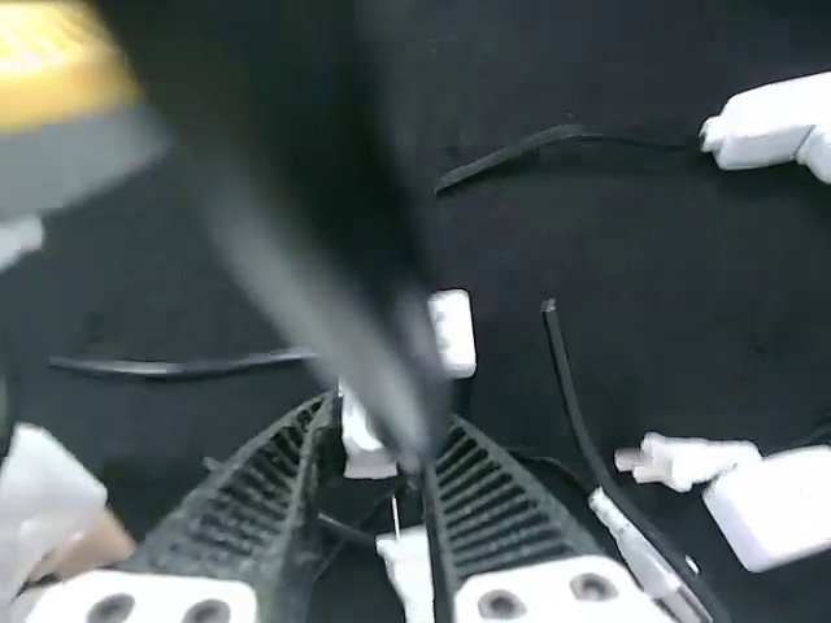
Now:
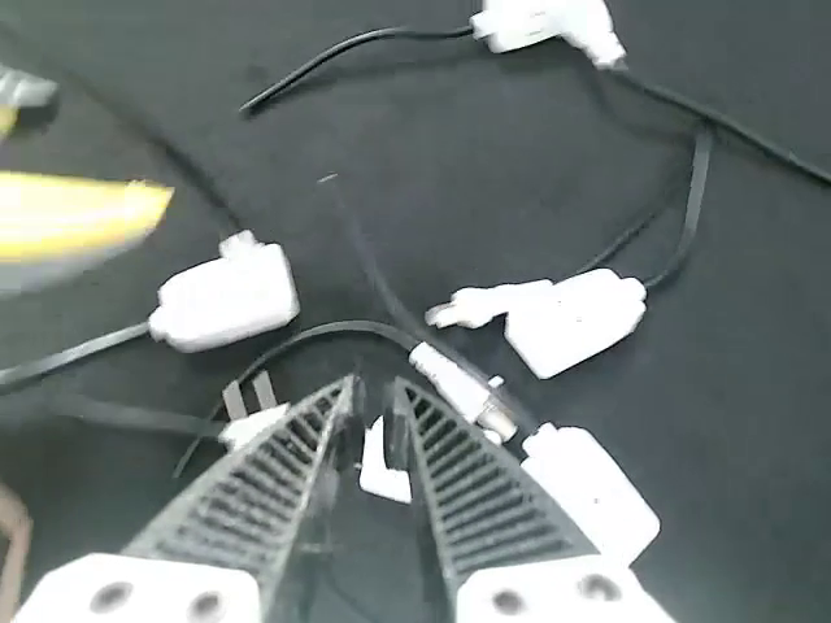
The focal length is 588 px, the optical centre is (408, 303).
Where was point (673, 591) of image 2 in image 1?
out of view
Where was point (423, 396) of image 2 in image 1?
on the gripper
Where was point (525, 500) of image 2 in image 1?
on the gripper
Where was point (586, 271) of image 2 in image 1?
[798, 450]
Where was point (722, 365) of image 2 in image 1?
out of view
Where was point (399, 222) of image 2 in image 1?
[584, 345]
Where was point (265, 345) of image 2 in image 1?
hidden
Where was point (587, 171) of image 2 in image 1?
[813, 328]
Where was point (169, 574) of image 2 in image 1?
on the gripper
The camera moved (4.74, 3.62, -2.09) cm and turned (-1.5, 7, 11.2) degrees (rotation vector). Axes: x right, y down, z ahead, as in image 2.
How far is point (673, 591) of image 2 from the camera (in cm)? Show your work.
Match in image 1: out of view, so can't triangulate
Estimated depth ≈ 22.5 cm
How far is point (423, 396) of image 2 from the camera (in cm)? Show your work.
Match in image 1: it moves with the camera, so can't triangulate
Estimated depth ≈ 12.3 cm
